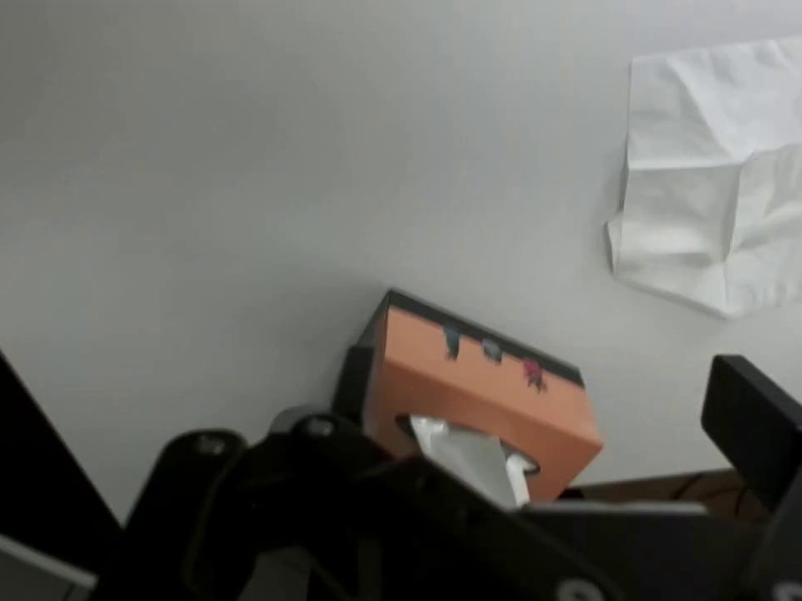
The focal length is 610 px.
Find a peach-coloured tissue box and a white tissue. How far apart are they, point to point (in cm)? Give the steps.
Peach-coloured tissue box: at (454, 374), depth ~ 55.8 cm
White tissue: at (750, 111), depth ~ 53.3 cm
Difference across the image ~ 34.6 cm
Depth difference = 55.8 - 53.3 = 2.5 cm
Straight-line distance = sqrt(difference across the image**2 + depth difference**2) = sqrt(34.6**2 + 2.5**2) = 34.7 cm
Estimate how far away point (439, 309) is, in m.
0.640
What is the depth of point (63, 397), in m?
0.706
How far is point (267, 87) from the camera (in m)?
0.521
